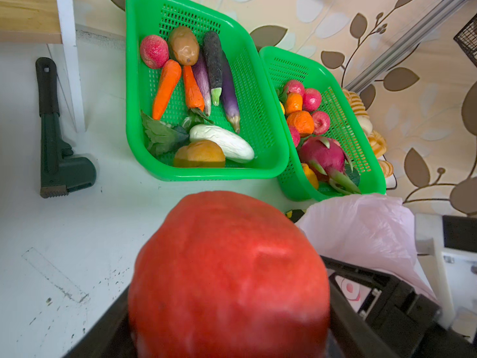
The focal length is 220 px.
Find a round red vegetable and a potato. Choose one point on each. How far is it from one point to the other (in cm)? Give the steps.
Round red vegetable: at (229, 285), depth ≈ 5.8 cm
Potato: at (182, 40), depth ≈ 42.9 cm
Difference across the image ≈ 27.4 cm
Depth difference = 42.9 - 5.8 = 37.1 cm
Total distance = √(difference across the image² + depth difference²) = √(27.4² + 37.1²) = 46.1 cm
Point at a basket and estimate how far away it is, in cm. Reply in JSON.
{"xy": [158, 10], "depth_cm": 43.2}
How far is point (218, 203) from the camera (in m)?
0.08
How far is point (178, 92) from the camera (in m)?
0.45
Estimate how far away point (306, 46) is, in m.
0.62
